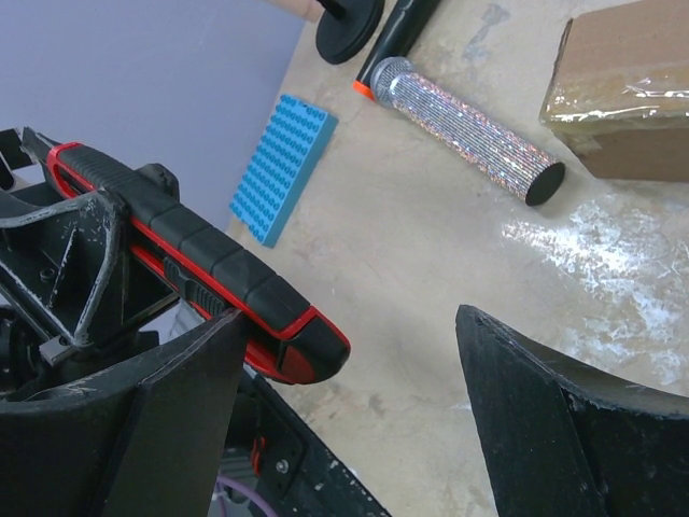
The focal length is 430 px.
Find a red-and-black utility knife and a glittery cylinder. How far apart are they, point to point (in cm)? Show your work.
Red-and-black utility knife: pixel (297, 347), depth ≈ 13.7 cm
Glittery cylinder: pixel (512, 162), depth ≈ 31.3 cm
Gap across the image ≈ 17.1 cm
Depth gap = 31.3 - 13.7 = 17.6 cm
Straight-line distance = √(gap across the image² + depth gap²) = √(17.1² + 17.6²) = 24.5 cm
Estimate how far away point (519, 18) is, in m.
0.378
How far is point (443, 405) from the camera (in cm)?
35.2
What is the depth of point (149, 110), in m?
0.591
